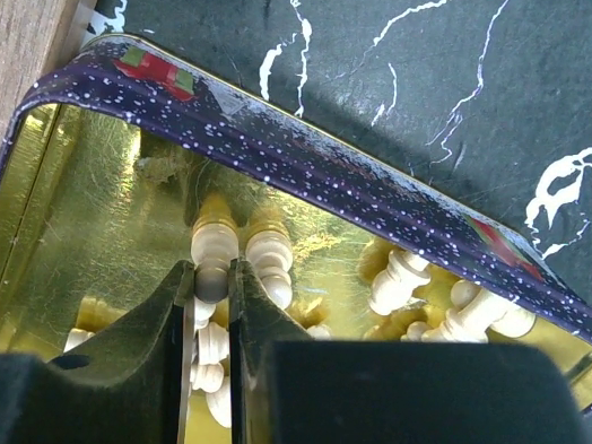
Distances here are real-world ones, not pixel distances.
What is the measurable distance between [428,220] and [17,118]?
0.100 meters

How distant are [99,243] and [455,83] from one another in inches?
4.88

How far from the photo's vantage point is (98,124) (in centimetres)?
13.8

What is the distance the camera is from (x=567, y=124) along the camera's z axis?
165 mm

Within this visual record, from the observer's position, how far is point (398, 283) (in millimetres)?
164

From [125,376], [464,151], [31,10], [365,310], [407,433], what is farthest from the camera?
[365,310]

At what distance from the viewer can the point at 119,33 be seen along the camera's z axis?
0.131 meters

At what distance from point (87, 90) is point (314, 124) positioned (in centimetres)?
7.9

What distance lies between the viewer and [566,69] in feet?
0.510

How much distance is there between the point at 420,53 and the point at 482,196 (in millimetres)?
56

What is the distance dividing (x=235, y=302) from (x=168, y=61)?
6.8 cm

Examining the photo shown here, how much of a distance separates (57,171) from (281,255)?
0.076 m

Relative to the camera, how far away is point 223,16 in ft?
0.440

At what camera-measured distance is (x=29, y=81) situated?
0.112 metres

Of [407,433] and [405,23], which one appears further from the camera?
[405,23]

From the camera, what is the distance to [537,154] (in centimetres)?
16.9

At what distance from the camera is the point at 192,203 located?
156 millimetres

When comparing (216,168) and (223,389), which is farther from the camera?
(223,389)

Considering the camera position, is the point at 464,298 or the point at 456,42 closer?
the point at 456,42

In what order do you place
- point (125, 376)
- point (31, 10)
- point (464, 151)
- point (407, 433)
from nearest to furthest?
point (407, 433)
point (125, 376)
point (31, 10)
point (464, 151)

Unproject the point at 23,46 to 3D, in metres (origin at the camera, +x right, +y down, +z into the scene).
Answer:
(-0.064, -0.041, 0.108)

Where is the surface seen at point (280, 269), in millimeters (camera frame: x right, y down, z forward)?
(-5, 15, 157)

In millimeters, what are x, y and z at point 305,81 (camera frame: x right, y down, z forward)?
(3, -42, 147)
